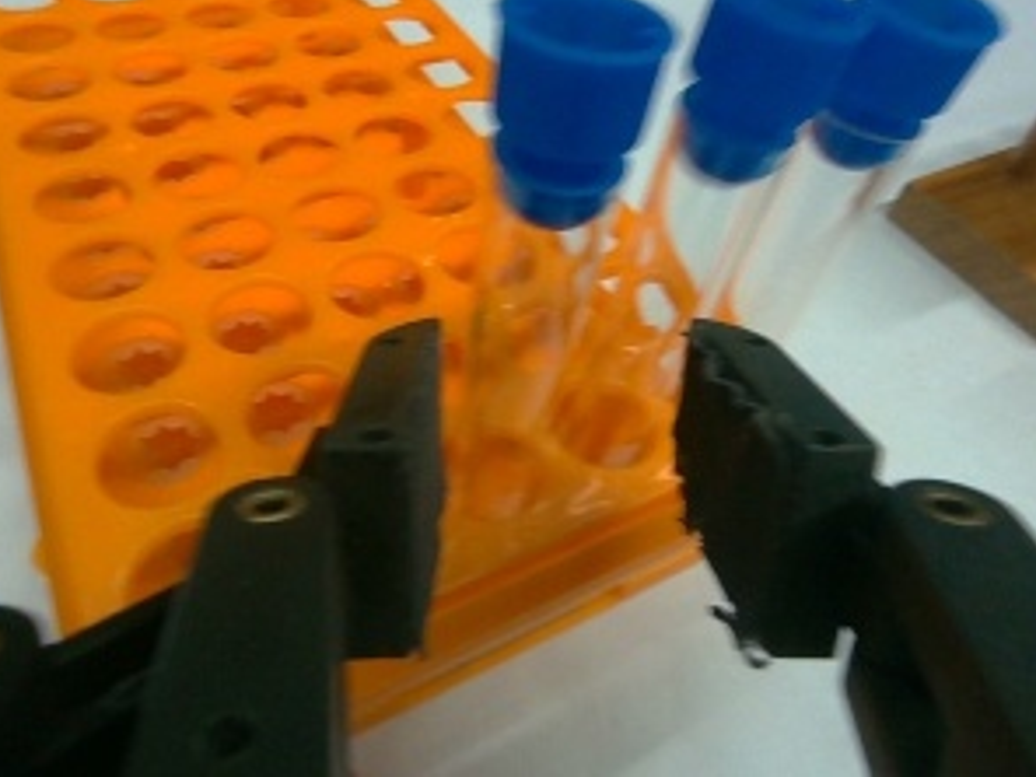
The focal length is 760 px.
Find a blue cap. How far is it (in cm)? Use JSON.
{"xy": [582, 40], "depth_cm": 6.7}
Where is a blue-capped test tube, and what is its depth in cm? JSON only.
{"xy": [932, 26], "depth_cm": 8.6}
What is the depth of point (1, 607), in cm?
6.2
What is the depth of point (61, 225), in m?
0.147
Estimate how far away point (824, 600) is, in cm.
7.7
